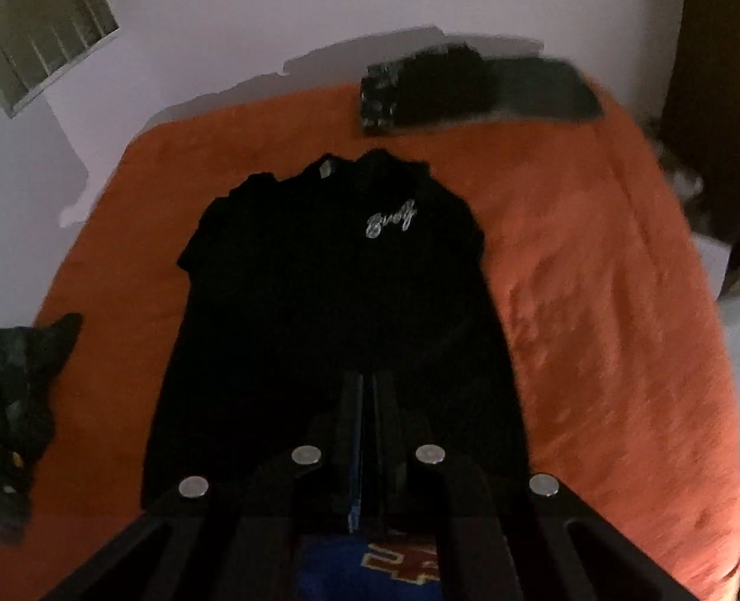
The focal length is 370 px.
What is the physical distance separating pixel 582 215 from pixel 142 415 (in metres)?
0.77

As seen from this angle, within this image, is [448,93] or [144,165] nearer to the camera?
[448,93]

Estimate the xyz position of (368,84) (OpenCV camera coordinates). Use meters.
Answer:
(-0.003, -0.501, 0.744)

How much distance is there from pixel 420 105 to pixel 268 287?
1.603 feet

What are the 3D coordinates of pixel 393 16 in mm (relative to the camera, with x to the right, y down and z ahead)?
(69, -818, 819)

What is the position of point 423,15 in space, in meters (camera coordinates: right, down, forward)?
(0.157, -0.815, 0.801)

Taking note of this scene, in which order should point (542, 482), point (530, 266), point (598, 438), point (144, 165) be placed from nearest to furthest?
1. point (542, 482)
2. point (598, 438)
3. point (530, 266)
4. point (144, 165)

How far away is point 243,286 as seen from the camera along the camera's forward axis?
54.8cm

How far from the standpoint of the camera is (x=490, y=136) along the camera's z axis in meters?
0.64

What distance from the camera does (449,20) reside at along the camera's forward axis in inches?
31.45

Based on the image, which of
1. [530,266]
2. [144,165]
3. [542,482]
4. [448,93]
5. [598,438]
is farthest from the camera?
[144,165]

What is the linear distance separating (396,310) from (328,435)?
0.40m

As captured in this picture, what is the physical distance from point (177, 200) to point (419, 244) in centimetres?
60.6

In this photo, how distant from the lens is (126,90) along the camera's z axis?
84.3 cm

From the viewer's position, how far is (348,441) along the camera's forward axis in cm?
8.2

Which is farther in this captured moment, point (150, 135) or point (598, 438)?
point (150, 135)

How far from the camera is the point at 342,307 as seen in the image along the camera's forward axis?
50.4cm

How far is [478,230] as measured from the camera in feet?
1.72

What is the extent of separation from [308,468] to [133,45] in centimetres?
138.7

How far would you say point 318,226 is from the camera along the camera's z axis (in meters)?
0.58

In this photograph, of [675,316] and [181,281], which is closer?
[675,316]

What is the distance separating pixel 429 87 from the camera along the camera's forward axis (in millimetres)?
681

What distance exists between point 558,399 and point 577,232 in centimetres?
26.3
